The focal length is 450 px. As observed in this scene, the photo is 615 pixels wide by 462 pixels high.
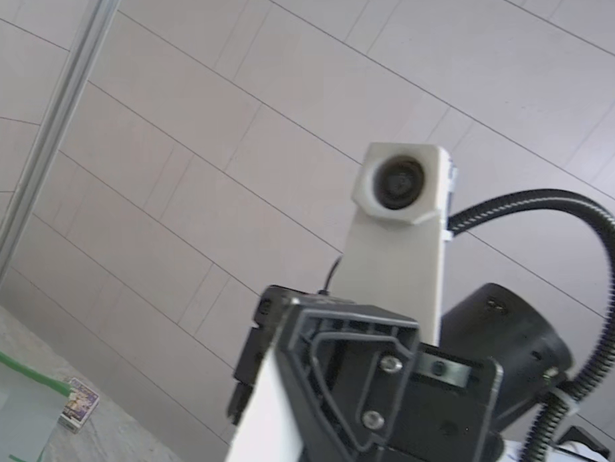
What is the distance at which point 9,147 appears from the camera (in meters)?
0.66

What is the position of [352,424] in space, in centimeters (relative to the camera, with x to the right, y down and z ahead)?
(1.6, 7.2, 18.4)

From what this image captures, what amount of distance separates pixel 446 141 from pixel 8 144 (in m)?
0.68

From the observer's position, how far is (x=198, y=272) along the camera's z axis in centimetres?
75.3

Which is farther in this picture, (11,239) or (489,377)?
(11,239)

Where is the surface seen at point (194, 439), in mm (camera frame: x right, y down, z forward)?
(-206, 360, 781)

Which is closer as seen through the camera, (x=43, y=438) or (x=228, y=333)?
(x=43, y=438)

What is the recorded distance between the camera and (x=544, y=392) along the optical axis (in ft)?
0.94

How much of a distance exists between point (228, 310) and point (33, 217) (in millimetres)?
413

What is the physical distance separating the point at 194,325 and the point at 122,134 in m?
0.34

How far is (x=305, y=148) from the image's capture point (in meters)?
0.73

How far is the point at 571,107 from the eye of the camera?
0.71 metres

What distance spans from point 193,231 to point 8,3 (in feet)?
1.35

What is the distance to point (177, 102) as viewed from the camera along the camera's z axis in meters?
0.73

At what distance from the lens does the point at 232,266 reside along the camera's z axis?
0.75 m

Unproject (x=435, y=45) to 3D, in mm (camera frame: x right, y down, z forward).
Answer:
(160, -234, 708)

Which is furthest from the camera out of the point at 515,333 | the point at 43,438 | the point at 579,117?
the point at 579,117

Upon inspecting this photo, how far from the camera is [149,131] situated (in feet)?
2.41

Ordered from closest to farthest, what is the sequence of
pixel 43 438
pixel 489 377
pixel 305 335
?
pixel 305 335 → pixel 489 377 → pixel 43 438

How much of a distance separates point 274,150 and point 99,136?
31.1 cm

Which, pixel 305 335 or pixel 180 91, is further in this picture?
pixel 180 91

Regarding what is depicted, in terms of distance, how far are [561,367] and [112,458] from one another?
23.83 inches

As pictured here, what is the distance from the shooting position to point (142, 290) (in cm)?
76.1
